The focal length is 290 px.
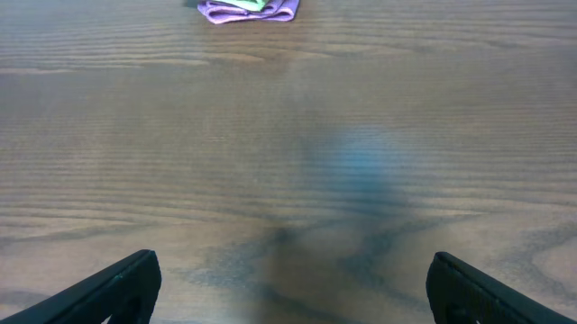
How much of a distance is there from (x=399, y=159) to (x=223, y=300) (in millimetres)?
173

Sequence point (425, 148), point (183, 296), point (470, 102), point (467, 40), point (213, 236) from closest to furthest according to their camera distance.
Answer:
point (183, 296)
point (213, 236)
point (425, 148)
point (470, 102)
point (467, 40)

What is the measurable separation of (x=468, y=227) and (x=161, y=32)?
0.38 m

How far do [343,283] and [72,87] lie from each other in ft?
1.10

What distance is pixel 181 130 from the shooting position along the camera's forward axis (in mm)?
273

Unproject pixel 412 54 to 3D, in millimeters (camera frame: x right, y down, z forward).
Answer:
(127, -114, 305)

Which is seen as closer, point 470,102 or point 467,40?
point 470,102

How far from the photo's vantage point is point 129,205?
9.36 inches

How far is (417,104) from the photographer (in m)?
0.27

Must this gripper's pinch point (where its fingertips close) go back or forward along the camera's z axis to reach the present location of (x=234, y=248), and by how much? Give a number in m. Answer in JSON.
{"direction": "forward", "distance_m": 0.120}

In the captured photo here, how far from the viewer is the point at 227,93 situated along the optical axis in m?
0.29

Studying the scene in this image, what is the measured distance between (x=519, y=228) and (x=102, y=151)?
0.35 m

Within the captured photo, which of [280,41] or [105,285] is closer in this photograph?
[105,285]

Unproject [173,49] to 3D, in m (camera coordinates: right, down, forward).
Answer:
(-0.134, -0.129, 0.332)

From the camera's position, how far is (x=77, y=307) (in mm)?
61

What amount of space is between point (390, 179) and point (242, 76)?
0.592 ft

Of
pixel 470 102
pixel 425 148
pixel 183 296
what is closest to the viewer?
pixel 183 296

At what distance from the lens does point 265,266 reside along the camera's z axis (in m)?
0.21

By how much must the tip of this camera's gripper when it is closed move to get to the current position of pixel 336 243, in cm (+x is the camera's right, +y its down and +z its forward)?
(3.4, 2.5, 11.7)

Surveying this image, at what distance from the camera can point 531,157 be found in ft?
0.78

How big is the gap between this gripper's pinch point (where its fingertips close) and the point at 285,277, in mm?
117

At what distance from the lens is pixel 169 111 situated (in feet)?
0.94

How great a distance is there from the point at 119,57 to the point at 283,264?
29.9 cm

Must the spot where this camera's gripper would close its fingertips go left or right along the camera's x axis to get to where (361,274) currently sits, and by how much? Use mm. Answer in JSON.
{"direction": "right", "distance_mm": 50}

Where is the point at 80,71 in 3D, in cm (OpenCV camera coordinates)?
(-23.5, -10.2, 32.3)

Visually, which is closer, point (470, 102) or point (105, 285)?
point (105, 285)

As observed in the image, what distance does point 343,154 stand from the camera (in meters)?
0.25
